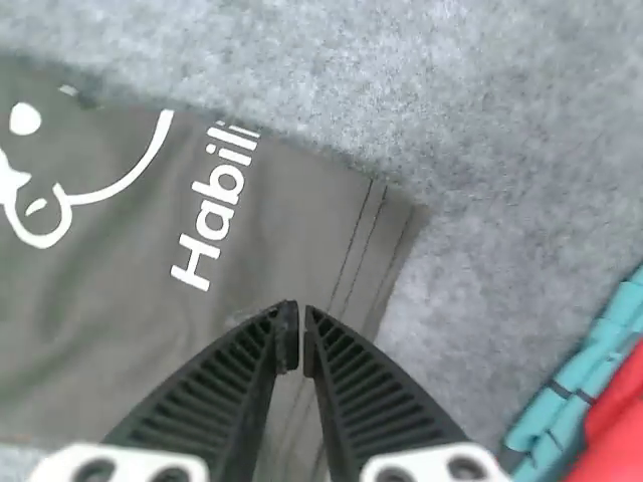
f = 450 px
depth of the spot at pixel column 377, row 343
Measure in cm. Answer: 21.0 cm.
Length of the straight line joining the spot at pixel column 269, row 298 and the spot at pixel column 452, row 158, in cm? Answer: 10.1 cm.
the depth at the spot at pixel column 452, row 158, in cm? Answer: 19.5 cm.
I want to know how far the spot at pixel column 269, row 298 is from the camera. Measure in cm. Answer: 20.2 cm.
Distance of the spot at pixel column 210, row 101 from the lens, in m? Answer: 0.184 m.
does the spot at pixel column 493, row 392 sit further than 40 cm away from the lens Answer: No.
